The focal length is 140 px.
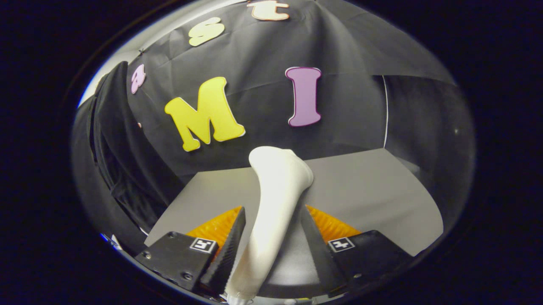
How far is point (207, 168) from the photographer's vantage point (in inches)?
28.09

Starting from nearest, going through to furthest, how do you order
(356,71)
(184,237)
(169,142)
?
(184,237) → (356,71) → (169,142)

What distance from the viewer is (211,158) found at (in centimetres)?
67.9

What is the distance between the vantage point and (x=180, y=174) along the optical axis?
739 millimetres

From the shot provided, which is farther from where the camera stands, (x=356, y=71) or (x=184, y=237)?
(x=356, y=71)

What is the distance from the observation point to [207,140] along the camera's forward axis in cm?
61.4

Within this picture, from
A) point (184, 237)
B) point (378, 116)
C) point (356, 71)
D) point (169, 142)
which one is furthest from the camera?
point (169, 142)

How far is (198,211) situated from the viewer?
203 mm

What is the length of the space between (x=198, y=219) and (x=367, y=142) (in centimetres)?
75.5

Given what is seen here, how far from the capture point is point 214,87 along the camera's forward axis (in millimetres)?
484

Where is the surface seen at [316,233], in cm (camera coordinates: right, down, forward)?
(3.3, 7.3, 8.9)

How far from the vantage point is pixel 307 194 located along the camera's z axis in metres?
0.195

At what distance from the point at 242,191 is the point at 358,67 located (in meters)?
0.669

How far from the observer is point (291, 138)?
2.097ft

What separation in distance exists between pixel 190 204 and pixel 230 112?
466 mm

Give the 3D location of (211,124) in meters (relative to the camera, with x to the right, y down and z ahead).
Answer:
(-0.300, -0.158, 0.575)

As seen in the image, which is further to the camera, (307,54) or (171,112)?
(171,112)

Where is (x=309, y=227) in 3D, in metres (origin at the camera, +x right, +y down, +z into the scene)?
(0.032, 0.080, 0.109)

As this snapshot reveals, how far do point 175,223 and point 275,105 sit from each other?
0.575m

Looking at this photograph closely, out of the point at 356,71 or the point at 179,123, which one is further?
the point at 179,123

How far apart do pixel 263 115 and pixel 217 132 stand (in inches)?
9.27

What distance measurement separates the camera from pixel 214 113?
1.799 ft

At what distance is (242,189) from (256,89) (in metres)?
0.466
